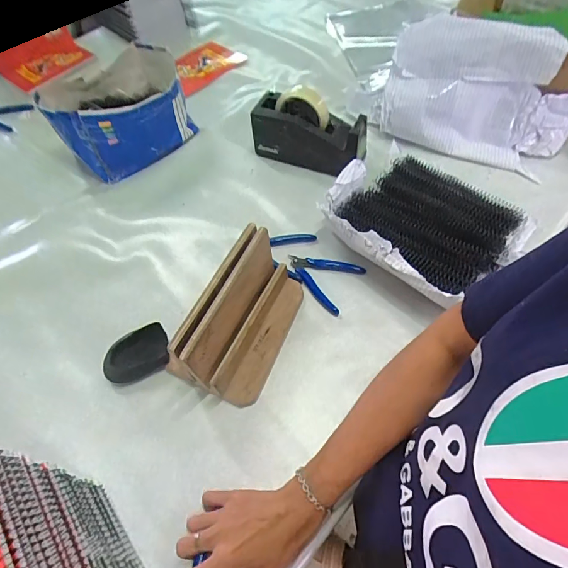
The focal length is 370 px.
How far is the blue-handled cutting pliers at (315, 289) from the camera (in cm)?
58.4
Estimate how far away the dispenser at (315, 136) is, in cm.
67.5
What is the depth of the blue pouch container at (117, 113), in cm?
72.0
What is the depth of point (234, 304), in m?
0.44
